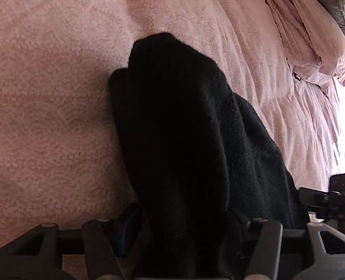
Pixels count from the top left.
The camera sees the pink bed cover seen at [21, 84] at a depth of 123 millimetres.
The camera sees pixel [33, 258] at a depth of 64 millimetres.
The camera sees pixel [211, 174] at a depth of 130 millimetres.
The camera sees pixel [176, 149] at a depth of 135 millimetres.
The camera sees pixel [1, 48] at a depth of 115 millimetres.
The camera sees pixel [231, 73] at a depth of 348 millimetres.
